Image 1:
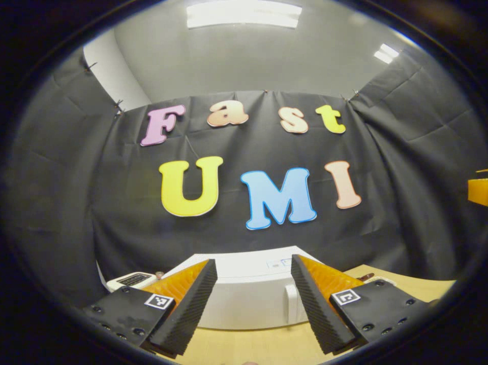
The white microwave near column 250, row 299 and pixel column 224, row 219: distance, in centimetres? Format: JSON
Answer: {"result_cm": 47.1}
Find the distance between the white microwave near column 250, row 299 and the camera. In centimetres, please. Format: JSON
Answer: {"result_cm": 28.3}
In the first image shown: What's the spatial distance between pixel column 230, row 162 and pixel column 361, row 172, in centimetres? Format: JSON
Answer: {"result_cm": 80.3}
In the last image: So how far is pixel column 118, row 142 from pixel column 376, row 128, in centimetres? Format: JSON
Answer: {"result_cm": 190.2}
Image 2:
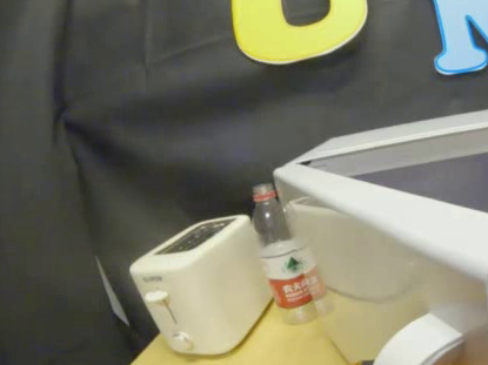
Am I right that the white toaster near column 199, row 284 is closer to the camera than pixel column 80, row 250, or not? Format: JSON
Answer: {"result": true}
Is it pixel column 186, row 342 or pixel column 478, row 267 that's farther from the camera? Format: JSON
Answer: {"result": "pixel column 186, row 342"}
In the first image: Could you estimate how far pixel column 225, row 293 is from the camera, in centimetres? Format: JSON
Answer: {"result_cm": 28.8}
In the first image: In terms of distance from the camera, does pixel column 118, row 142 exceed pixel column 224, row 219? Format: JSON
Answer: {"result": true}
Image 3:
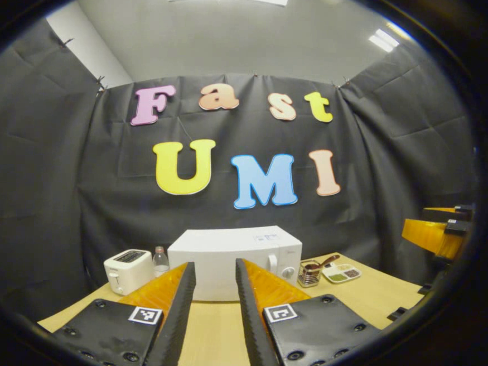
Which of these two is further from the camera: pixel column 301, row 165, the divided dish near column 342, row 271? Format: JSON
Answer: {"result": "pixel column 301, row 165"}
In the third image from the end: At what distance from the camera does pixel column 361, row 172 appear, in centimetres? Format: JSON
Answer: {"result_cm": 83.0}
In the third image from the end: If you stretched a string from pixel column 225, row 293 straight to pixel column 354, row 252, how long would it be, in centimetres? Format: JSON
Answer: {"result_cm": 72.1}
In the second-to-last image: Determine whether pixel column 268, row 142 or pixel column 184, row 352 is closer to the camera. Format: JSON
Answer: {"result": "pixel column 184, row 352"}
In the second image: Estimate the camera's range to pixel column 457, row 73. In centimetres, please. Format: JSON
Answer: {"result_cm": 65.1}
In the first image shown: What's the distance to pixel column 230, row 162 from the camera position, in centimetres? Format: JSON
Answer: {"result_cm": 83.5}
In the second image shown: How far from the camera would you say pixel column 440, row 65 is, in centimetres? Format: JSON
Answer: {"result_cm": 66.2}
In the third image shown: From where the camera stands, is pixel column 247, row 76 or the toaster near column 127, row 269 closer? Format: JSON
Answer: {"result": "toaster near column 127, row 269"}
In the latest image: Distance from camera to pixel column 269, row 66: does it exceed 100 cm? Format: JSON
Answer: {"result": true}
